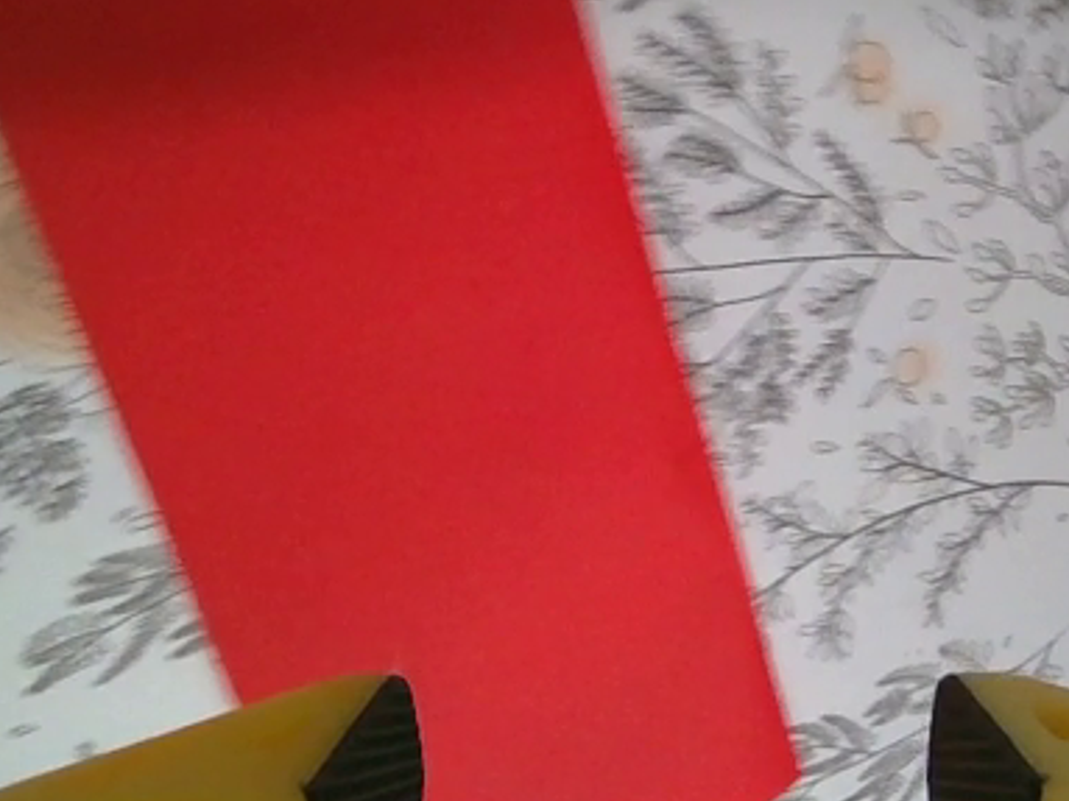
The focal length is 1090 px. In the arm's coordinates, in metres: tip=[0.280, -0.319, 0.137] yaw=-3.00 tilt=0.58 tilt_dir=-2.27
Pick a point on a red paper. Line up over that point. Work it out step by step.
Red paper: at (305, 129)
Going straight down, the gripper lands at: (386, 469)
Gap right in the picture ≈ -0.012 m
Gap up in the picture ≈ 0.062 m
Picture right, in the arm's axes = (cos(yaw), sin(yaw)) = (cos(-3.00), sin(-3.00)) = (-0.990, -0.141)
Picture up, in the arm's axes = (-sin(yaw), cos(yaw)) = (0.141, -0.990)
Move = gap right × picture right + gap up × picture up = -0.012 × (-0.990, -0.141) + 0.062 × (0.141, -0.990) = (0.021, -0.060) m
New position = tip + move = (0.280, -0.319) + (0.021, -0.060) = (0.301, -0.379) m
Length of the move = √(0.021² + (-0.060)²) = 0.064 m
Lined up to begin with (within 0.02 m)? 0.064 ≥ 0.02, so no
